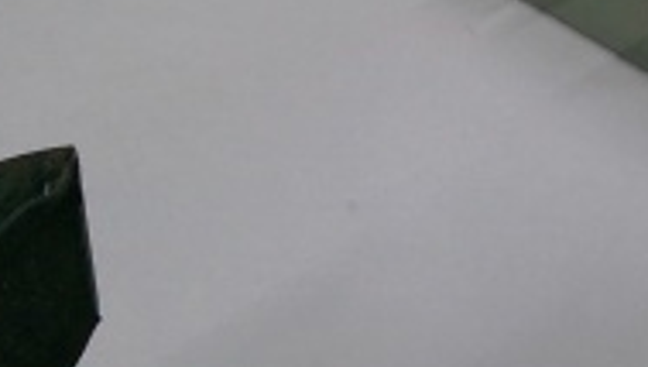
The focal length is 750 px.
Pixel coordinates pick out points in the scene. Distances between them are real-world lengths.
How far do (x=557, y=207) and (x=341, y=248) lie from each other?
2.16 inches

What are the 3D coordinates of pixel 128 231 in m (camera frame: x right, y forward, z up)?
(-0.052, 0.208, -0.013)

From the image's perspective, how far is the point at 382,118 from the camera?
0.217 m

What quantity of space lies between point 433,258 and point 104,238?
90 mm

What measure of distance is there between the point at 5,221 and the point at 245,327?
0.106 m

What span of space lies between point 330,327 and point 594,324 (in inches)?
2.33

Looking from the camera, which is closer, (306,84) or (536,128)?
(536,128)

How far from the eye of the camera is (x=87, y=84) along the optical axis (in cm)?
26.0

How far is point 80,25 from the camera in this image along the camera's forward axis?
11.32 inches

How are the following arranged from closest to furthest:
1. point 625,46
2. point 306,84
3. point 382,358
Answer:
point 382,358, point 625,46, point 306,84

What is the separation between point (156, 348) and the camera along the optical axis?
0.590 feet

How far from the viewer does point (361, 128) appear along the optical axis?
0.216 m

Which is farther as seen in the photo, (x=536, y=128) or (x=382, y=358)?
(x=536, y=128)

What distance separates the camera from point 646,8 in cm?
19.0

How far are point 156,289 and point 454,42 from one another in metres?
0.118

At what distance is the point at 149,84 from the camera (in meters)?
0.253

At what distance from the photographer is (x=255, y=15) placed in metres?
0.268

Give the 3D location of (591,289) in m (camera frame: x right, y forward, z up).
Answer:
(0.061, 0.163, -0.024)

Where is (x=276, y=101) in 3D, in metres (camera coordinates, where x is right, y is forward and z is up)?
(-0.014, 0.232, 0.025)

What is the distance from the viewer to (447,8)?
0.813ft

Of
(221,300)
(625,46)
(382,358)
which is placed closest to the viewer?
(382,358)

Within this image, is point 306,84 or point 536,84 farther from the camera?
point 306,84

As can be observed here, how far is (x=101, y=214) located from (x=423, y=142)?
9.2cm
